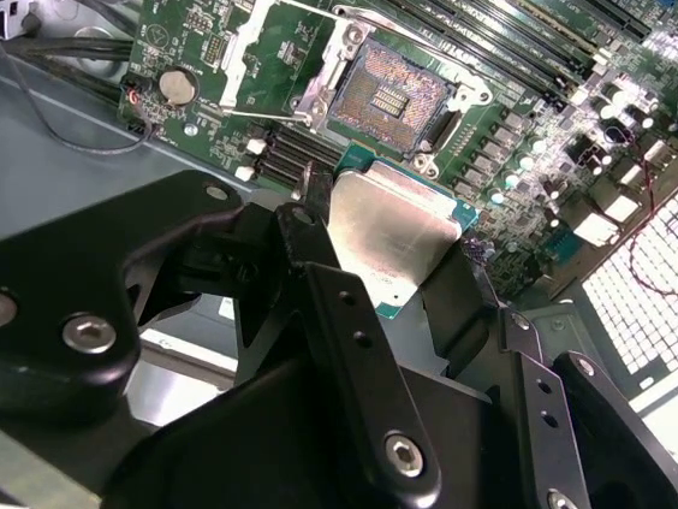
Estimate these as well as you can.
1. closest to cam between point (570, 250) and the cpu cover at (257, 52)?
cpu cover at (257, 52)
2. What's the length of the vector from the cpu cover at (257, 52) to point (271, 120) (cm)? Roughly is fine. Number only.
4
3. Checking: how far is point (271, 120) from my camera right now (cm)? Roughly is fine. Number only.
29
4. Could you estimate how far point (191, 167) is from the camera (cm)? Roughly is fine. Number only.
30
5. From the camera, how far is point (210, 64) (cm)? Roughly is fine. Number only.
27
